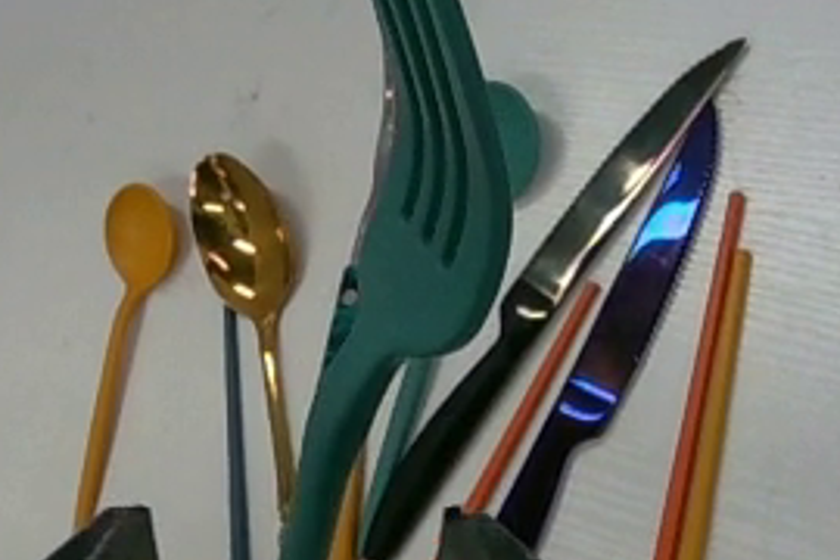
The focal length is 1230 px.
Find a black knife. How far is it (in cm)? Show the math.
Position in the image: (645, 154)
Edges: (365, 546), (708, 57)
Size in the image = √((708 − 365)² + (546 − 57)²) = 597 px
Physical size ≈ 20.4 cm
Distance = focal length × physical size ÷ size in the image = 1230 × 20.4 ÷ 597 = 42.0 cm
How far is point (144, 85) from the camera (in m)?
0.555
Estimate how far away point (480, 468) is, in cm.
42.8
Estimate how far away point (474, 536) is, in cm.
13.1
